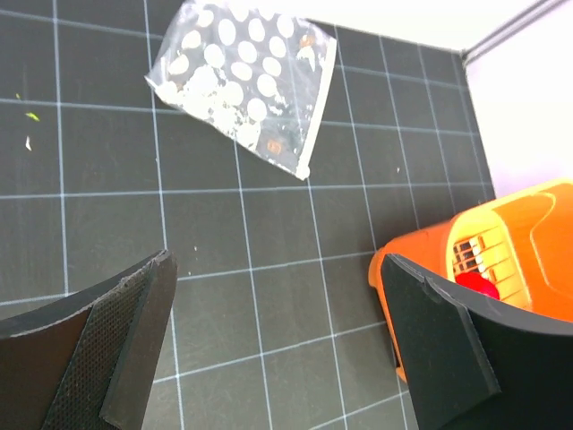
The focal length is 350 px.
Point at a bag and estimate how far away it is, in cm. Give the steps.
Position in the image: (241, 86)
Opposite edges: (169, 27), (323, 110)
Apparent size = √((323 − 169)² + (110 − 27)²) = 175 px
Real size ≈ 25.0 cm
Depth = focal length × real size / apparent size = 350 × 25.0 / 175 = 50.0 cm
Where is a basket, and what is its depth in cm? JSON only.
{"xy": [510, 242], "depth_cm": 67.2}
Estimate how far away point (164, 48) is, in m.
0.44
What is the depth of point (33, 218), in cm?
36.7
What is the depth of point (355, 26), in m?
0.64
